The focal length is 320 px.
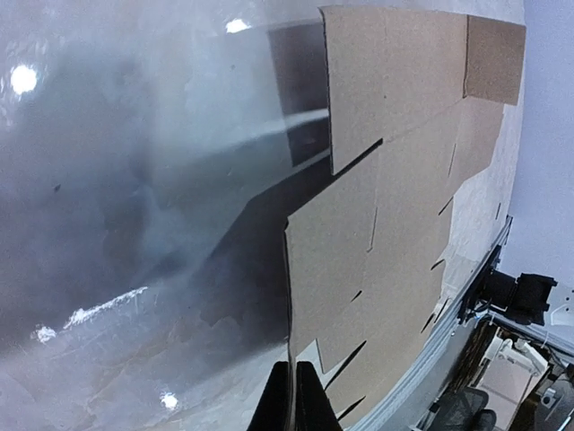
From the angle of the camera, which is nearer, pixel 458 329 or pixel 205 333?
pixel 205 333

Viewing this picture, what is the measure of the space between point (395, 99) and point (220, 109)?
8.3cm

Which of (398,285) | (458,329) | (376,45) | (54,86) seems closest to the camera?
(54,86)

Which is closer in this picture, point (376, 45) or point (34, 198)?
point (34, 198)

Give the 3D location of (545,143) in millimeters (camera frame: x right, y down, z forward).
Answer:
(520, -147, 479)

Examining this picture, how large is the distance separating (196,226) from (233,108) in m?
0.043

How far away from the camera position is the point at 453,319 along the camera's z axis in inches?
18.06

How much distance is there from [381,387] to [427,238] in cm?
18.5

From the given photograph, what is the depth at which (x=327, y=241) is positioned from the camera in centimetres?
13.5

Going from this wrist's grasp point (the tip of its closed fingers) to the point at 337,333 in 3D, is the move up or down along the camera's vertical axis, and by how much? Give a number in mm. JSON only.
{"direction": "down", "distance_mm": 24}

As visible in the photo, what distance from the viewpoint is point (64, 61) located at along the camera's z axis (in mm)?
64

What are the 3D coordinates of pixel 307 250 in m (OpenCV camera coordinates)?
(0.008, 0.013, 0.125)

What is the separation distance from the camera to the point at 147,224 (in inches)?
3.78

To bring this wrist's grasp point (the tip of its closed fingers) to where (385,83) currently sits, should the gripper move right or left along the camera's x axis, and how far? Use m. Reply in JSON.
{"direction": "right", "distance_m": 0.040}

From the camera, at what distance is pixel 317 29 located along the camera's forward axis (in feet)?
0.377

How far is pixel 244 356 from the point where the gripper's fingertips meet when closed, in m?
0.060

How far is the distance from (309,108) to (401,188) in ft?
0.260

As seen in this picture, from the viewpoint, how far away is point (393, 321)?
25.3 cm

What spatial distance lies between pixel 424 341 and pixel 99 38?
1.419 feet

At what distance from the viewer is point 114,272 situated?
0.092 m

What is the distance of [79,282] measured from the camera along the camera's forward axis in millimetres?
85

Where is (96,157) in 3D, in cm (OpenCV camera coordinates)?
(-5.5, -1.7, 7.9)

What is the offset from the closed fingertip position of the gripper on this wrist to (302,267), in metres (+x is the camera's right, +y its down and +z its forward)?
(0.005, -0.030, 0.032)

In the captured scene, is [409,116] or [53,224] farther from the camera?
[409,116]

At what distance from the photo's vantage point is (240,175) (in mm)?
114

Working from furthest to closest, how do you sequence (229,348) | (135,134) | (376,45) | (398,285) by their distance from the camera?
1. (398,285)
2. (229,348)
3. (376,45)
4. (135,134)

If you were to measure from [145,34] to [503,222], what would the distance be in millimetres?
676
